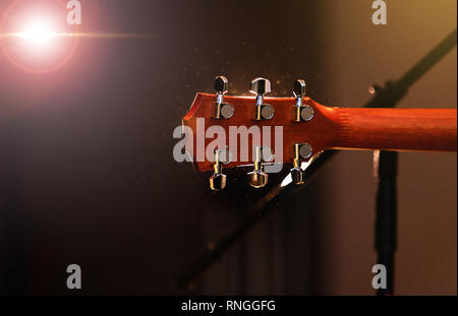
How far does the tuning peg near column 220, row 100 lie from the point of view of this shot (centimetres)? Approximately 63.1 centimetres
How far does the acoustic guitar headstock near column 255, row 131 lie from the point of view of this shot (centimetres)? Approximately 65.1 centimetres
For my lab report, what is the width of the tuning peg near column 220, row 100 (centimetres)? Approximately 1.9 centimetres
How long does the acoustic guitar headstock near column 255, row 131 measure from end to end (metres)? Approximately 0.172 metres
